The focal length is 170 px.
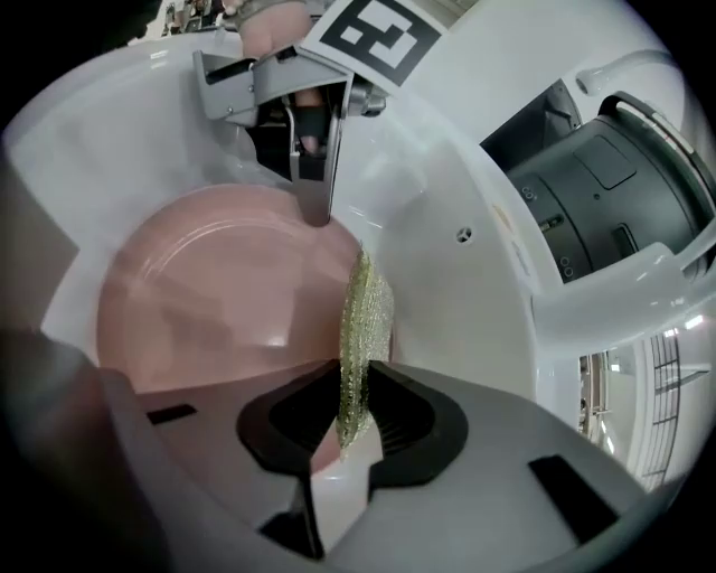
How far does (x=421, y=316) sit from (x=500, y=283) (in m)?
0.073

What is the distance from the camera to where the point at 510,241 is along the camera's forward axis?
0.122m

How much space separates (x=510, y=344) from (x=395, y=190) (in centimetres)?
21.9

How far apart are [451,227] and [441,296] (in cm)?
7.7

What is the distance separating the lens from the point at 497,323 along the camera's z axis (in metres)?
0.097

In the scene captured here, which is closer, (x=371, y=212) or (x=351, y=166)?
(x=351, y=166)

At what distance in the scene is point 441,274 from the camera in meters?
0.151

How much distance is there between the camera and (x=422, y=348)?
135 mm

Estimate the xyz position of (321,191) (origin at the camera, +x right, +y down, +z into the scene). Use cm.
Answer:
(-3.1, -7.2, 12.7)

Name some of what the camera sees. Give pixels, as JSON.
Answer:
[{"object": "scrubber", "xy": [361, 335]}]

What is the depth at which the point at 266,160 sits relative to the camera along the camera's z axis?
0.435ft

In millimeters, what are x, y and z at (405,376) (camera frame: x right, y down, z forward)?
(24, 49, 77)

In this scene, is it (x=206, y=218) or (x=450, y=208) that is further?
(x=450, y=208)

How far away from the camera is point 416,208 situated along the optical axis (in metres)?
0.218

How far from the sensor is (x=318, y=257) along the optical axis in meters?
0.172

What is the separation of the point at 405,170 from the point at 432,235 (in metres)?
0.100

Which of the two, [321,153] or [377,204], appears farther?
[377,204]

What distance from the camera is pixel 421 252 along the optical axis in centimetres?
18.4
